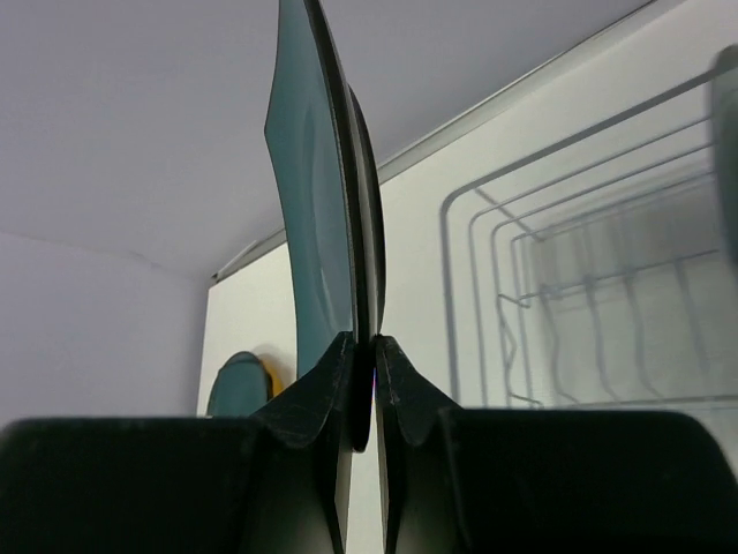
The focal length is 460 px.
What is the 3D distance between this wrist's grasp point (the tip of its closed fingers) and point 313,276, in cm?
6.2

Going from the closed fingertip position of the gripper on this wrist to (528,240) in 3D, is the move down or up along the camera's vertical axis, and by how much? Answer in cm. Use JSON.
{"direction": "up", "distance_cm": 5.6}

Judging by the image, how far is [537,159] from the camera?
1.550ft

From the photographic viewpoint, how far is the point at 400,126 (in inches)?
23.97

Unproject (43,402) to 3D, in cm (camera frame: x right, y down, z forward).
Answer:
(-57.7, 22.8, 80.5)

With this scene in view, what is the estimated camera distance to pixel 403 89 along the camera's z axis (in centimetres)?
54.4

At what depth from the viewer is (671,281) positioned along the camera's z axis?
1.159ft

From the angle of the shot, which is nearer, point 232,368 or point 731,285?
point 731,285

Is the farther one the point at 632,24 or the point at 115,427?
the point at 632,24

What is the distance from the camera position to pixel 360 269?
129 millimetres

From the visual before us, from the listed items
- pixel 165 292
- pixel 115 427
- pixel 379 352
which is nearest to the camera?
pixel 115 427

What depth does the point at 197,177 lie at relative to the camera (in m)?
0.710

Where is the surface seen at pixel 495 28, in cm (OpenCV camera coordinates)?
(13.5, -25.5, 46.6)

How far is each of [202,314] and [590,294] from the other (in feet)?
2.888

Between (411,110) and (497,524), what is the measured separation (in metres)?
0.597

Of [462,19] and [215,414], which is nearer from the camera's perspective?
[462,19]

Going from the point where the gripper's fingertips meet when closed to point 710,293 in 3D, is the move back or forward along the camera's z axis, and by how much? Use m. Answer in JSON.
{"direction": "forward", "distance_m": 0.184}

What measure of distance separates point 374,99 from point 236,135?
0.196 metres

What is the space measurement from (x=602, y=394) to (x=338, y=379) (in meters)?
0.347

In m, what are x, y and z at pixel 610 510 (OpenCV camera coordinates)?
(0.016, 0.015, 0.029)

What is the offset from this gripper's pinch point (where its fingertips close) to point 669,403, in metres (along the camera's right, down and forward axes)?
(0.227, 0.075, 0.186)

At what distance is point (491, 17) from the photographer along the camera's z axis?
45.4 cm

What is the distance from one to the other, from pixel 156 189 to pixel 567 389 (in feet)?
2.188

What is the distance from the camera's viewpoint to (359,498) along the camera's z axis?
1.785 feet

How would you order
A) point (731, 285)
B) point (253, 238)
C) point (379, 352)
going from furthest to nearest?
point (253, 238), point (731, 285), point (379, 352)

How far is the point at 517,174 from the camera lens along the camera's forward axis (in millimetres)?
487

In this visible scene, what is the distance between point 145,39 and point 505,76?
1.300ft
